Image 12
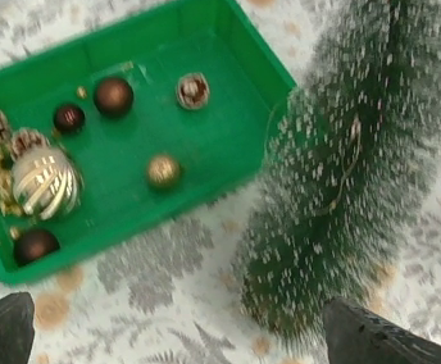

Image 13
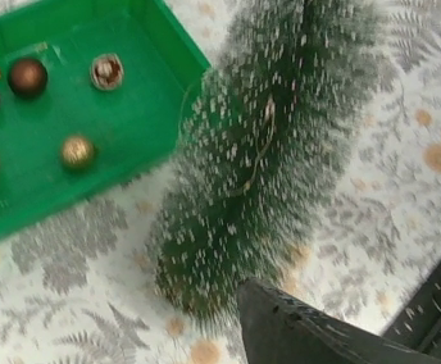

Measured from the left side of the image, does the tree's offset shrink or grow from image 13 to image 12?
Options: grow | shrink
grow
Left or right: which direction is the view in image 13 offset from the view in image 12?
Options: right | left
right
